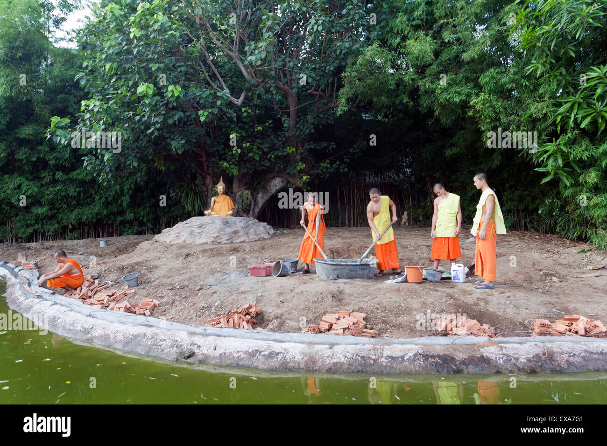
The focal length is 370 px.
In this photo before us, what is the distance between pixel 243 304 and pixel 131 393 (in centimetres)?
165

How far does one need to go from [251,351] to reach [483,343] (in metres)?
1.90

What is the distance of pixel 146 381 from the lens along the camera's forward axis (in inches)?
112

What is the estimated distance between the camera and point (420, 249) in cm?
675

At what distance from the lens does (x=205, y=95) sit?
7.16 metres

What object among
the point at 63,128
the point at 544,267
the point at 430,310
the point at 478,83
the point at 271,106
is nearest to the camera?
the point at 430,310

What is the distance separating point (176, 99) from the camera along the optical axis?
23.2ft

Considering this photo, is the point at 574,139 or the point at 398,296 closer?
the point at 398,296

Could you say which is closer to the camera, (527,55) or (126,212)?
(527,55)

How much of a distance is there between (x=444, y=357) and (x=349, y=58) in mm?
6121

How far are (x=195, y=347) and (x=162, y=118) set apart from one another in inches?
207

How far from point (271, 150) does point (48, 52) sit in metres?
6.01

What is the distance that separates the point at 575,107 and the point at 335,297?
181 inches

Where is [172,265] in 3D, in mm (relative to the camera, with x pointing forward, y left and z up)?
(6258, 2187, -713)

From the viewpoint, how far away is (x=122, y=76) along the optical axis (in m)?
7.36

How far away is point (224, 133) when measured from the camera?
9.09 m

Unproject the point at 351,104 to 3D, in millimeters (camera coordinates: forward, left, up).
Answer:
(9422, -1203, 2976)

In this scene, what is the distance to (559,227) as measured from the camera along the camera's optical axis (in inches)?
272

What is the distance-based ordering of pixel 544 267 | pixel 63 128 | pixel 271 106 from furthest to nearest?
pixel 271 106, pixel 63 128, pixel 544 267

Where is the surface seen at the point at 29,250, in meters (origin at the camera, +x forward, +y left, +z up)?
(8.72, 6.38, -0.64)

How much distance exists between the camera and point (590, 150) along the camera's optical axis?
5.65m

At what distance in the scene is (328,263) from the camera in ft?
15.7

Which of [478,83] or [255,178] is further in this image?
[255,178]
